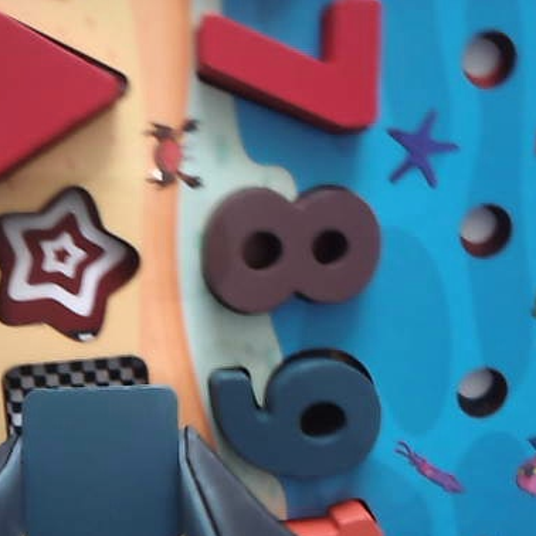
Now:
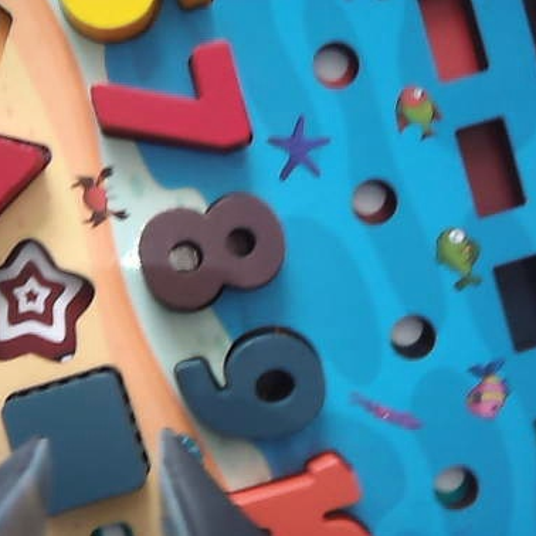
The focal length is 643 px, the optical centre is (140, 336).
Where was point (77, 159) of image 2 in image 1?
[158, 101]
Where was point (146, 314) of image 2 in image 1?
[193, 305]
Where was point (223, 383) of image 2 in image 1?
[262, 404]
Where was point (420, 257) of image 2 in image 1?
[517, 307]
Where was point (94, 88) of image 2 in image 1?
[206, 18]
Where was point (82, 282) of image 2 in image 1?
[127, 252]
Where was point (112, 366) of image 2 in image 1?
[139, 358]
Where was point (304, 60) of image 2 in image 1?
[455, 44]
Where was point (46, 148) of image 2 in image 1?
[125, 78]
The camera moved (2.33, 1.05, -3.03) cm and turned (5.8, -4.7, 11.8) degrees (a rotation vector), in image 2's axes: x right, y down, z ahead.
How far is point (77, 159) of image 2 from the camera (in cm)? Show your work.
Same point in image 1: (158, 101)
Lens distortion: small
Corrected for the turn = (158, 101) rotated by (-5.8, 4.7, -11.8) degrees = (169, 167)
Shift in x = 169 - 77 = 92 px
Pixels from centre = 169 - 140 = 29 px
Depth = (focal length × move right - pixels from centre × move ahead) / shift = (643 × 2.33 - 29 × (-3.03)) / 92 = (1498.19 - (-87.87)) / 92 = 1586.06 / 92 = 17.2 cm
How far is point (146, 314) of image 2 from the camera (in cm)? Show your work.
Same point in image 1: (193, 305)
Lens distortion: small
Corrected for the turn = (193, 305) rotated by (-5.8, 4.7, -11.8) degrees = (245, 354)
Shift in x = 245 - 146 = 99 px
Pixels from centre = 245 - 140 = 105 px
Depth = (focal length × move right - pixels from centre × move ahead) / shift = (643 × 2.33 - 105 × (-3.03)) / 99 = (1498.19 - (-318.15)) / 99 = 1816.34 / 99 = 18.3 cm
